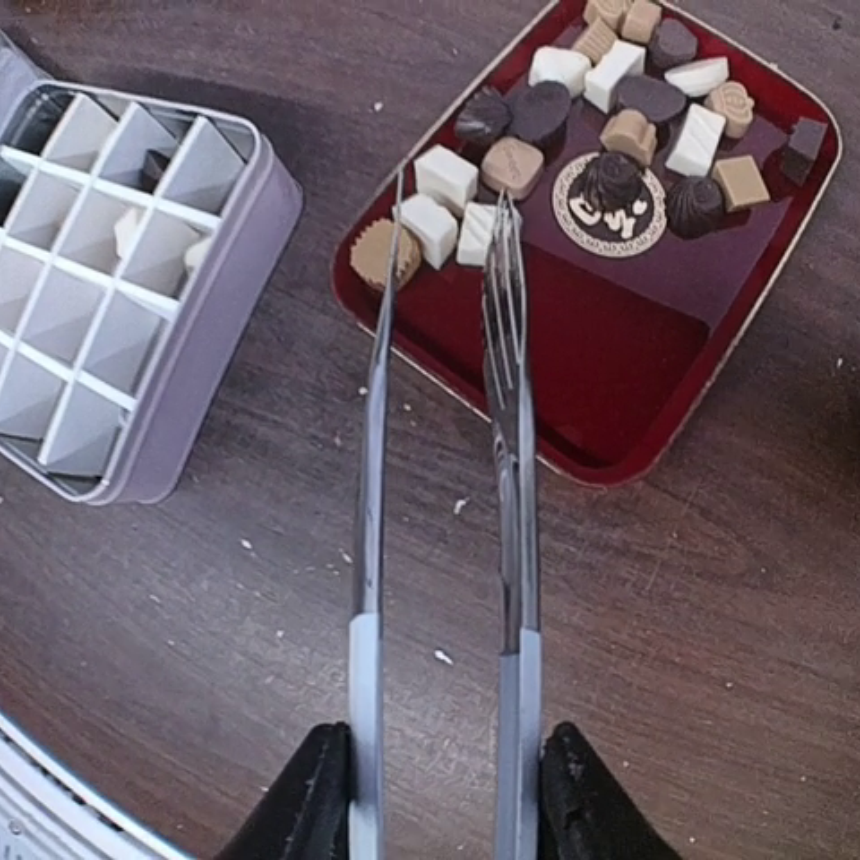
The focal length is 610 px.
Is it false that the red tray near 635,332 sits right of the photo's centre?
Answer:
no
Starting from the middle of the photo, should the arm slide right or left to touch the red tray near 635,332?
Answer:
right
